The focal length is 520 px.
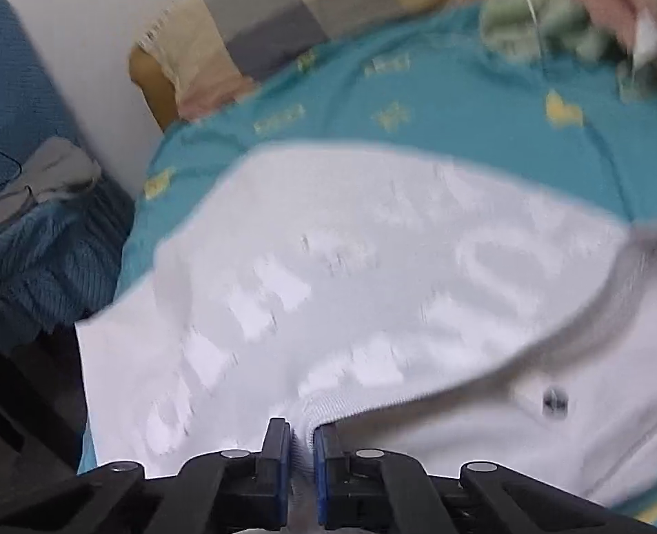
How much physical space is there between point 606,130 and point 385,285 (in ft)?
0.961

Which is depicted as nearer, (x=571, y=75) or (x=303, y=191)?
(x=303, y=191)

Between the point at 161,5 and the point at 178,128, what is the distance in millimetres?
393

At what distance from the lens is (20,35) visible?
1.000m

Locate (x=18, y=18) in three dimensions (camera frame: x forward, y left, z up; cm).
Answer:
(99.6, 74.4, 63.3)

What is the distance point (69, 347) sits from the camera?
121.9 centimetres

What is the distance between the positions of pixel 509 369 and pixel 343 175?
15.5cm

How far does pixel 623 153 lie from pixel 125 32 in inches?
43.81

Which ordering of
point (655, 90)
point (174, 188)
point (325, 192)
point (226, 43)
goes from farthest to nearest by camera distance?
point (226, 43)
point (174, 188)
point (655, 90)
point (325, 192)

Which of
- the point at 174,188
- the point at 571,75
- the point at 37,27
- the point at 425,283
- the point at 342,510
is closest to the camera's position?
the point at 342,510

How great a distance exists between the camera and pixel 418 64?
2.237 ft

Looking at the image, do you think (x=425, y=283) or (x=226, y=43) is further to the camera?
(x=226, y=43)

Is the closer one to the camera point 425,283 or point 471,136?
point 425,283

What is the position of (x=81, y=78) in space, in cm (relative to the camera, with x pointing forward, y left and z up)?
(110.9, 59.7, 47.5)

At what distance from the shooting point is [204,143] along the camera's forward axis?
2.400ft

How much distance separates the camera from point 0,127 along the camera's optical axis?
3.440 feet

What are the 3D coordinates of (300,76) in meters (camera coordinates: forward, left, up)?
(0.803, 0.043, 0.310)

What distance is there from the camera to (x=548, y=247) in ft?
0.782

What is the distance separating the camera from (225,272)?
0.246 m

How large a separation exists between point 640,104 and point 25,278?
1008 millimetres

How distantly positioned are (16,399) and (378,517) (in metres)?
0.822

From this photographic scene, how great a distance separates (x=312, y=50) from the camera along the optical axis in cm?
85.4

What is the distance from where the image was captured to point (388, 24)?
34.42 inches
